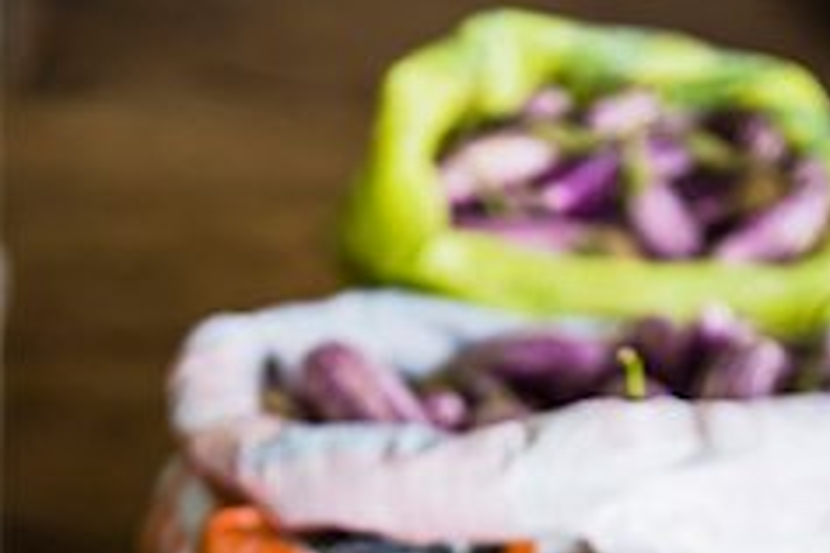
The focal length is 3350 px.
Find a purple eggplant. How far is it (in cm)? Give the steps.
Location: (544, 362)
Opposite edges: (460, 358), (611, 365)
Size in the image = sqrt((611 - 460)^2 + (365 - 358)^2) = 151 px
Real size: about 7.4 cm
Depth = focal length * real size / size in the image = 3350 * 7.4 / 151 = 164.2 cm
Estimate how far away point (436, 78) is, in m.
1.81
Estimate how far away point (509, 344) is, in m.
1.66
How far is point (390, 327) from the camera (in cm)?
167.8
